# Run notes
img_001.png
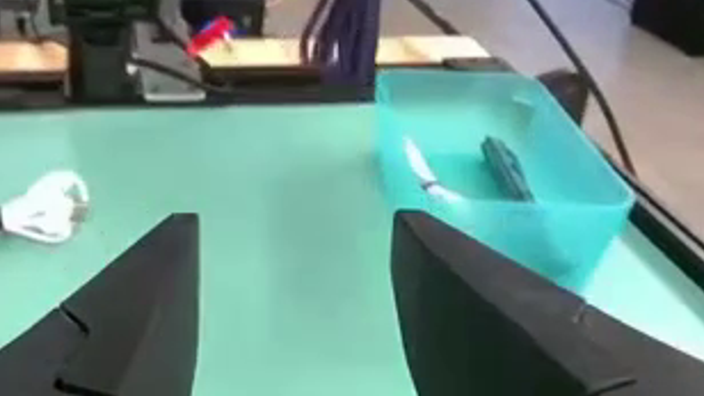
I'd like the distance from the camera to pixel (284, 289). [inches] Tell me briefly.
Pixel (284, 289) sits 16.9 inches from the camera.
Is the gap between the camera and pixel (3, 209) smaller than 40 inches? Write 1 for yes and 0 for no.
1
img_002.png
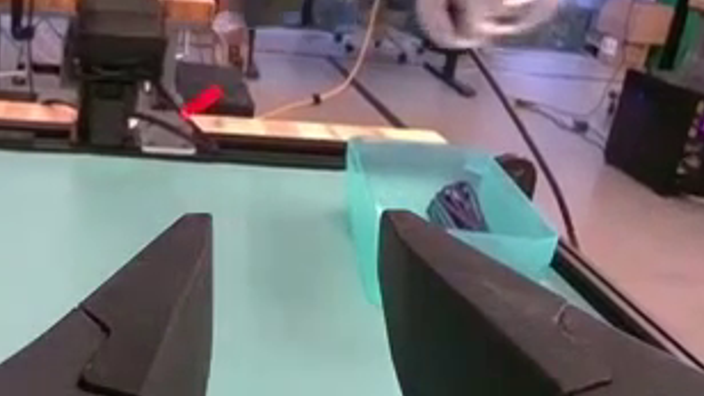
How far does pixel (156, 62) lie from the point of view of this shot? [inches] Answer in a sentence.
In this image, the depth of pixel (156, 62) is roughly 25.2 inches.
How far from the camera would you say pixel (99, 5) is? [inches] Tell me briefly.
The range from the camera to pixel (99, 5) is 23.8 inches.
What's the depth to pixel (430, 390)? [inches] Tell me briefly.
Pixel (430, 390) appears at a camera distance of 3.6 inches.
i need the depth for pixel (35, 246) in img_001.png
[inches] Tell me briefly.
The camera depth at pixel (35, 246) in img_001.png is 16.8 inches.
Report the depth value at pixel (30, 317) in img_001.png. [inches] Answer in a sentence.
From where the picture was taken, pixel (30, 317) in img_001.png is about 15.0 inches away.
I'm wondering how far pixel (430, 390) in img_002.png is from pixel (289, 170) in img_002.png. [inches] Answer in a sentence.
Measured in 3D, the distance from pixel (289, 170) in img_002.png to pixel (430, 390) in img_002.png is 23.9 inches.
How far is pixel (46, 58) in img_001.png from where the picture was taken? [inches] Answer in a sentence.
Looking through the camera, pixel (46, 58) in img_001.png is about 24.2 inches away.
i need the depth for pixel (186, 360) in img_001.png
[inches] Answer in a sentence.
Pixel (186, 360) in img_001.png has a depth from the camera of 3.5 inches.
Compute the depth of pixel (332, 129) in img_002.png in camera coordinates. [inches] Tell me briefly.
Pixel (332, 129) in img_002.png sits 32.4 inches from the camera.
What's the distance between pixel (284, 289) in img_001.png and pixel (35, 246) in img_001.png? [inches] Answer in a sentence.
The straight-line distance between pixel (284, 289) in img_001.png and pixel (35, 246) in img_001.png is 5.9 inches.
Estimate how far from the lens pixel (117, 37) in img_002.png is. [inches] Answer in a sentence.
The camera is separated from pixel (117, 37) in img_002.png by 24.3 inches.
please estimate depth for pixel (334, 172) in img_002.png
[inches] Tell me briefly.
The camera depth at pixel (334, 172) in img_002.png is 27.9 inches.
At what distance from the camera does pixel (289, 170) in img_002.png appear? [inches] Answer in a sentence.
The camera is separated from pixel (289, 170) in img_002.png by 27.3 inches.
